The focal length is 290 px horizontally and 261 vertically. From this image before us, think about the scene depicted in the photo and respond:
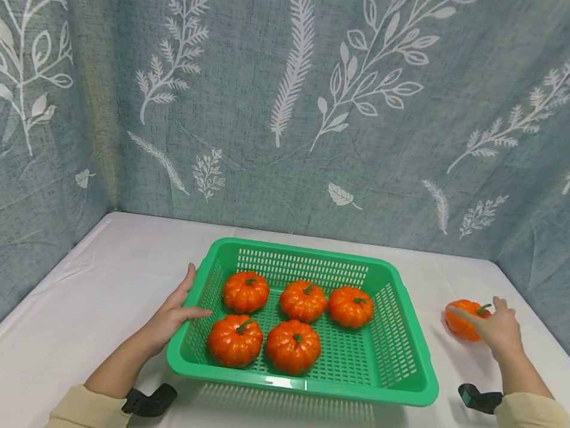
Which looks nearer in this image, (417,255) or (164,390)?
(164,390)

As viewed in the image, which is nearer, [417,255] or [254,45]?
[254,45]

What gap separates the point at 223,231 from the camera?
0.72m

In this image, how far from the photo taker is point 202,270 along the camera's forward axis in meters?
0.47

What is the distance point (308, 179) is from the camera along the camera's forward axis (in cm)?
64.3

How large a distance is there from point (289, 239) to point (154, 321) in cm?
39.8

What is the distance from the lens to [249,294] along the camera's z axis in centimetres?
50.4

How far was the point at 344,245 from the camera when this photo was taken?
741 mm

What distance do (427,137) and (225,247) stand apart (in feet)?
1.50

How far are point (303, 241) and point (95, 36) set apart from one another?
0.59 metres

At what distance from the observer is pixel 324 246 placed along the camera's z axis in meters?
0.72

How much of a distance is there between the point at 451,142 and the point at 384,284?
0.33 m

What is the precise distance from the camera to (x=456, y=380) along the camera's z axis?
494 mm

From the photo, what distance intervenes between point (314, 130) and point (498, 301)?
480 millimetres

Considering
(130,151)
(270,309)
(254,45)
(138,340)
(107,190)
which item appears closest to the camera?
(138,340)

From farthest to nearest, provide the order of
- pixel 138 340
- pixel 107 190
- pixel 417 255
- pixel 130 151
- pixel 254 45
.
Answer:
pixel 417 255, pixel 107 190, pixel 130 151, pixel 254 45, pixel 138 340

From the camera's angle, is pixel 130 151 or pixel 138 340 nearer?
pixel 138 340

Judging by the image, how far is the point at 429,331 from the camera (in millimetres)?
578

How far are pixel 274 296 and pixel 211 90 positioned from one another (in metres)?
0.44

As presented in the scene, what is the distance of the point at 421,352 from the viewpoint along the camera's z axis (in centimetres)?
41.3

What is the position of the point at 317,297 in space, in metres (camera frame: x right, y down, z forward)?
(0.057, 0.164, 0.522)

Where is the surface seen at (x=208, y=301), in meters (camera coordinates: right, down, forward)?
(-0.124, 0.157, 0.474)

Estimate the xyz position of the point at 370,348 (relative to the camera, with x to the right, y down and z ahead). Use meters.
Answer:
(0.147, 0.259, 0.511)
